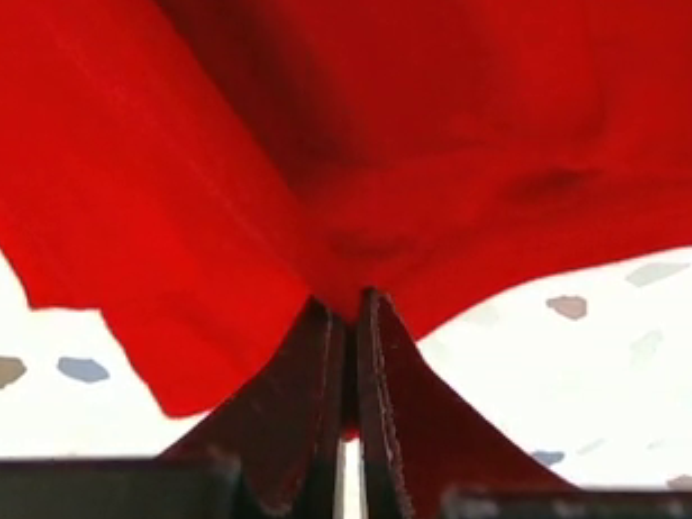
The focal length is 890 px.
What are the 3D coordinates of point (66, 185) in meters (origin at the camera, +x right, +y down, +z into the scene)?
(-0.066, -0.018, 0.208)

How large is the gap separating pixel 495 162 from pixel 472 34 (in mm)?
33

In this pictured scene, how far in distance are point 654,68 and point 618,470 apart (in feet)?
0.48

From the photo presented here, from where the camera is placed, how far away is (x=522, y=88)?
0.590ft

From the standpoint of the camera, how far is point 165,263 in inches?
8.84

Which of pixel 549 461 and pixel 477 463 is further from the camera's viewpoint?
pixel 549 461

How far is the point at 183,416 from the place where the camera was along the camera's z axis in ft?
0.89

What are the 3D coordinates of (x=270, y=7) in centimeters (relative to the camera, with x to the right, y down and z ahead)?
(-1.5, -5.1, 17.7)

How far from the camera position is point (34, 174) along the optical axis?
0.679ft

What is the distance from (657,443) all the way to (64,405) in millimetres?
182

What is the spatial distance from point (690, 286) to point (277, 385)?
0.494 ft

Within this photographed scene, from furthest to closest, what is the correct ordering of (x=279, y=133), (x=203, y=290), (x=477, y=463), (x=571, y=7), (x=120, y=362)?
1. (x=120, y=362)
2. (x=203, y=290)
3. (x=279, y=133)
4. (x=571, y=7)
5. (x=477, y=463)

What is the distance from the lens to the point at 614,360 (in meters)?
0.24

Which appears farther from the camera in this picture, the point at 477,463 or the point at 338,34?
the point at 338,34

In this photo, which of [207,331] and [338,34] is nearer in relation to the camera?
[338,34]

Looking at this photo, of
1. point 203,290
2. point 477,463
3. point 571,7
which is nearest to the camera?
point 477,463

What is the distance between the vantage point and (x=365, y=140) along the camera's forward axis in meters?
0.20

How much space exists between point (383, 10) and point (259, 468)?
0.12 metres

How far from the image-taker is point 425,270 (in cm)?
21.9

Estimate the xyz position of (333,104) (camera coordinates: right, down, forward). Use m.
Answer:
(-0.003, -0.034, 0.190)

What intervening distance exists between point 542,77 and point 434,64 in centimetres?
2.2

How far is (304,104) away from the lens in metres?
0.19

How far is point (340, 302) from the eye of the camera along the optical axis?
13.6cm
